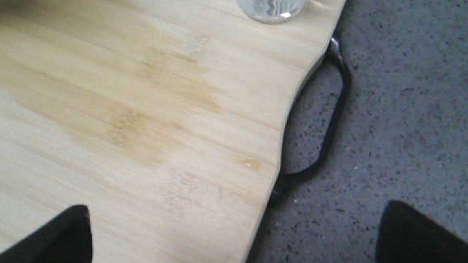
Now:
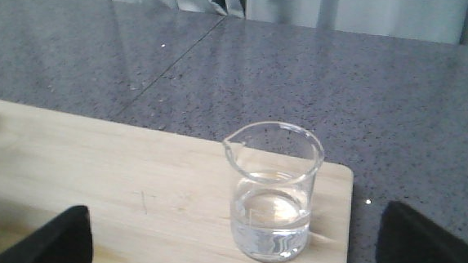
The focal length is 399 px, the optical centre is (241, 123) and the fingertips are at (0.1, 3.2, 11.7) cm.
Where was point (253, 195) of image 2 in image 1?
out of view
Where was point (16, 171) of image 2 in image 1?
out of view
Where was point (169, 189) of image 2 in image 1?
out of view
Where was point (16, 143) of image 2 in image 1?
out of view
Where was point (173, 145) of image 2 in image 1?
out of view
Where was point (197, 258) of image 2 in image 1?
[202, 13]
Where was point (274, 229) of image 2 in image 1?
out of view
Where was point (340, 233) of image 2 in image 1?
[338, 1]
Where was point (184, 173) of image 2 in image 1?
out of view
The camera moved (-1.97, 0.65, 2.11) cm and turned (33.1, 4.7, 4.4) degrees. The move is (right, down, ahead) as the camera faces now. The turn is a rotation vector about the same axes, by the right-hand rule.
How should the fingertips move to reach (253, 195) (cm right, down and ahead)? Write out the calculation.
Match in image 1: out of view, so can't triangulate
Estimated depth ≈ 18.8 cm
Right of the camera = (x - centre x) × depth / focal length = (253 - 241) × 18.8 / 399 = 0.6 cm
Down from the camera = (y - centre y) × depth / focal length = (195 - 123) × 18.8 / 399 = 3.4 cm
Offset = (right, down, depth) - fingertips = (0.6, 3.4, 18.8) - (0.1, 3.2, 11.7) = (0.5, 0.2, 7.1) cm
Between the fingers? no
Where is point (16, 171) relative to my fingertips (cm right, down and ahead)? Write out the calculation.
Match in image 1: out of view, so can't triangulate
Estimated depth ≈ 27.0 cm
Right of the camera = (x - centre x) × depth / focal length = (16 - 241) × 27.0 / 399 = -15.2 cm
Down from the camera = (y - centre y) × depth / focal length = (171 - 123) × 27.0 / 399 = 3.2 cm
Offset = (right, down, depth) - fingertips = (-15.2, 3.2, 27.0) - (0.1, 3.2, 11.7) = (-15.3, 0.0, 15.3) cm
Between the fingers? no
